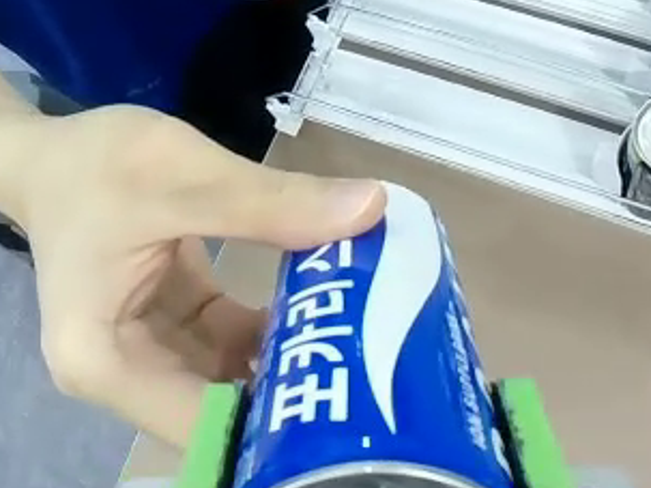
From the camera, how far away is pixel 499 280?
1.825 ft

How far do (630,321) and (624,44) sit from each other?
217mm

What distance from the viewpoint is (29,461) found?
160.2cm

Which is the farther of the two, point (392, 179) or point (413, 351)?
point (392, 179)

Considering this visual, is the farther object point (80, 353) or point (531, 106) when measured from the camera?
point (531, 106)

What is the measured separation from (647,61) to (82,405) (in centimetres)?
139.7

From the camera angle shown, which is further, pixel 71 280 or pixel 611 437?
pixel 611 437

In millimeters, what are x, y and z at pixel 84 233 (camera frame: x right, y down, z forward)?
(-70, -2, 219)

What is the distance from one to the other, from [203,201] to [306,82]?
440 millimetres

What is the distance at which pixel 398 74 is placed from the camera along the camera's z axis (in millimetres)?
607

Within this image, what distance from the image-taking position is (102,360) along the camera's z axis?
0.22 meters

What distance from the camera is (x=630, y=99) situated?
55.0cm

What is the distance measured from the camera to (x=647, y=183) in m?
0.45

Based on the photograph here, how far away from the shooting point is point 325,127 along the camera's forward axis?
2.030 ft

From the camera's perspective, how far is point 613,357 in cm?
52.2

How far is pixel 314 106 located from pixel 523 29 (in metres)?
0.18

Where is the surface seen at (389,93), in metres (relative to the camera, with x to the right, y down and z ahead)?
(0.051, -0.119, 0.606)

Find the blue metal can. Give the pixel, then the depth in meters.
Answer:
(372, 452), 0.108 meters
